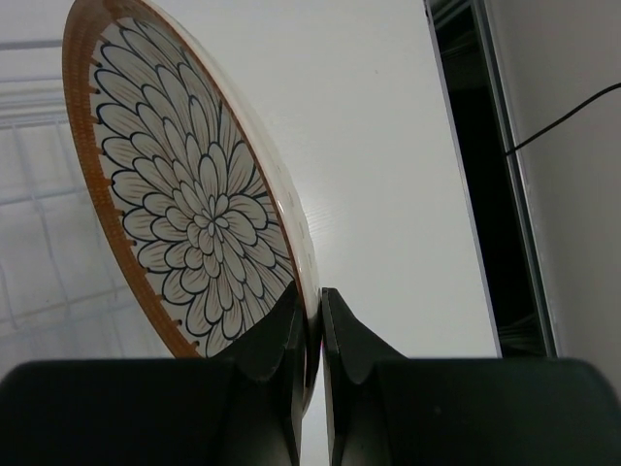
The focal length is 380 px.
Quick one: depth of the point at x=371, y=301 in cm? Tell me briefly. About 46.2 centimeters from the camera.
How far away from the viewer does the point at x=180, y=89 sit in cm? Answer in a sentence. That's 17.1 centimeters.
Looking at this photo, would you say the point at x=560, y=268 is nearer to the camera than the point at x=359, y=197? Reply YES or NO. NO
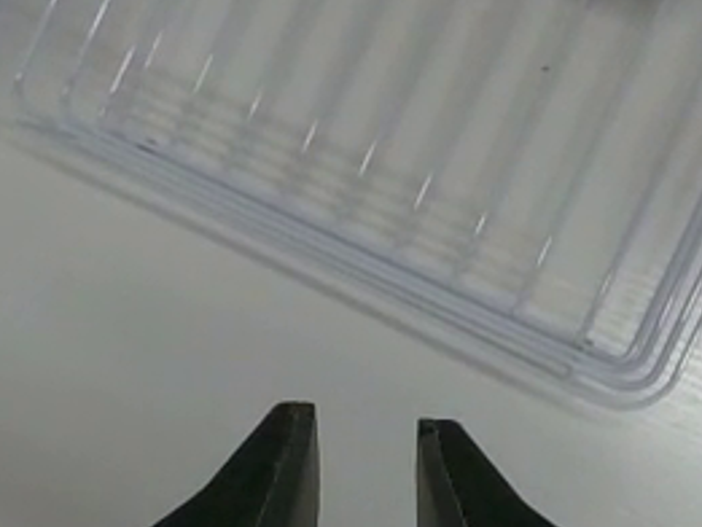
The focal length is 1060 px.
Quick one: depth of the point at x=326, y=302 in cm? Tell me briefly. About 49.6 centimeters from the camera.
How far away from the viewer does the point at x=671, y=342 sit in cm? Answer in a sentence. That's 45.8 centimeters.
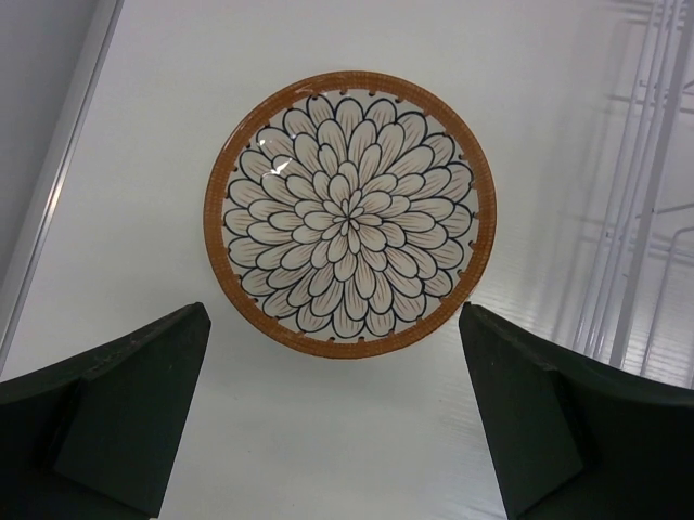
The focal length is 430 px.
Quick one: depth of the point at x=599, y=416 in cm? Tell me briefly. About 6.7 centimeters from the camera.
How far away from the viewer does the point at x=614, y=310 sit in cm? Answer in a sentence. That's 29.5 centimeters.
